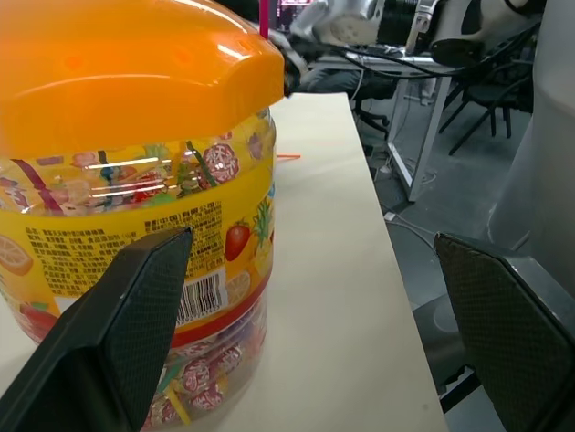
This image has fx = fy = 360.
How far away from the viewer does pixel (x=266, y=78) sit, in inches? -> About 4.9 in.
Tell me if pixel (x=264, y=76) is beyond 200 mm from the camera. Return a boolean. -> False
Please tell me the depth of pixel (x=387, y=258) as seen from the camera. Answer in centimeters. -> About 36.8 cm.
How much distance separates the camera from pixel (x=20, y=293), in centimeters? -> About 12.1 cm.
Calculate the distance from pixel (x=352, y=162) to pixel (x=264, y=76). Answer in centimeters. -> About 44.2 cm.
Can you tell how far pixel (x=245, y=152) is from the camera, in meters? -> About 0.127 m.
